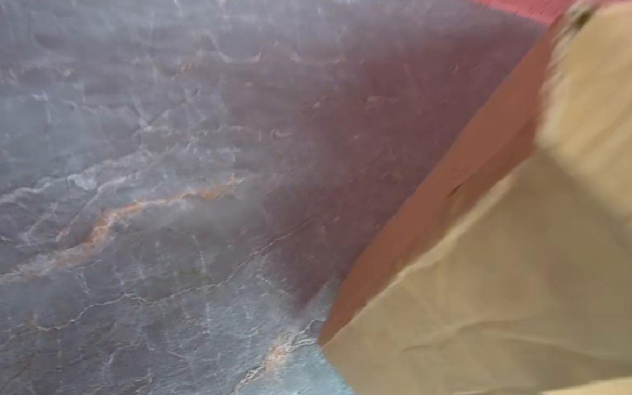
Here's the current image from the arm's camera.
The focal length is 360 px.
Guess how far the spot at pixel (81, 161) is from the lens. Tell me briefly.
Looks like 209 mm.

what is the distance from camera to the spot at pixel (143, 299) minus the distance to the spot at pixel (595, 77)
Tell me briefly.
Looks like 85 mm.

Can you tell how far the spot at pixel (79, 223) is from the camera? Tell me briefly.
I'd estimate 194 mm.

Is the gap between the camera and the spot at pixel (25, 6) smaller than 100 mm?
no

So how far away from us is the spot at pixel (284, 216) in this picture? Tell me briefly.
It's 239 mm away.

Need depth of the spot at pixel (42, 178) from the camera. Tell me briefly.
About 198 mm from the camera.

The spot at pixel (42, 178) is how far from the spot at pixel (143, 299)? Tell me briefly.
Approximately 80 mm.

